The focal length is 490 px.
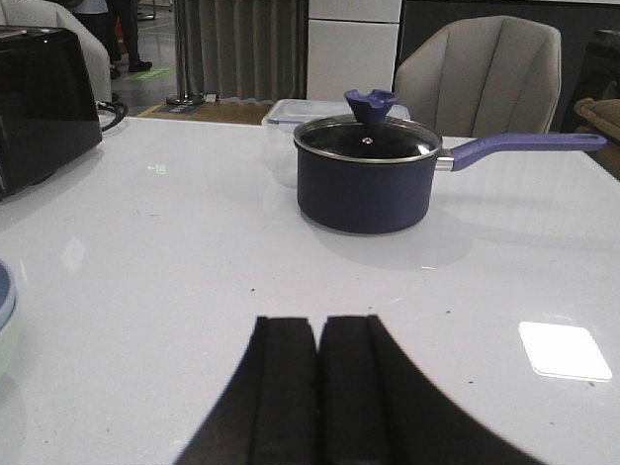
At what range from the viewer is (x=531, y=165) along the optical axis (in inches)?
30.43

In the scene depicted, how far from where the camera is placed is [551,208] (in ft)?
2.077

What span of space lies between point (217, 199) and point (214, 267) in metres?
0.164

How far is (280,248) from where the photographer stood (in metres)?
0.512

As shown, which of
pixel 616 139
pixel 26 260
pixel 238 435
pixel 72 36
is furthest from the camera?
pixel 616 139

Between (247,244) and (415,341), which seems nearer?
(415,341)

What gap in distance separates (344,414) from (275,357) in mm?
19

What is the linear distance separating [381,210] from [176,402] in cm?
29.3

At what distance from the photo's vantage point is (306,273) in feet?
1.545

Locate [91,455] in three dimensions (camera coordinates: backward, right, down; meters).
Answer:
(-0.291, -0.128, 0.131)

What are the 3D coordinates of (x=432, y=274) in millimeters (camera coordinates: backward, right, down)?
(-479, 120, 41)

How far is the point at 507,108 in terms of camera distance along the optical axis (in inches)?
58.77

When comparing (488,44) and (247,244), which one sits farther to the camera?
(488,44)

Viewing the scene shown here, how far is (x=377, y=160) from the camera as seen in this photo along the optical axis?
49.7cm

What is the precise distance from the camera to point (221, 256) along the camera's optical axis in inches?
19.44

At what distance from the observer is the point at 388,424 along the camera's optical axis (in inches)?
3.22

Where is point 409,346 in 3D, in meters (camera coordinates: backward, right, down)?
(-0.385, 0.078, 0.089)

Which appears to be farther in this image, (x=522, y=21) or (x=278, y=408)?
(x=522, y=21)

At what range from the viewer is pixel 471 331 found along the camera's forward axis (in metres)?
0.404

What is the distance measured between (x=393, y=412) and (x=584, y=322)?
1.342 ft

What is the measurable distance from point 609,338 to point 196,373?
0.329 m

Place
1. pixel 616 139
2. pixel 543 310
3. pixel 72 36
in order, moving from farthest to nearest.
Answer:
1. pixel 616 139
2. pixel 72 36
3. pixel 543 310

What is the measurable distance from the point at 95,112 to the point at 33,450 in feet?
1.790
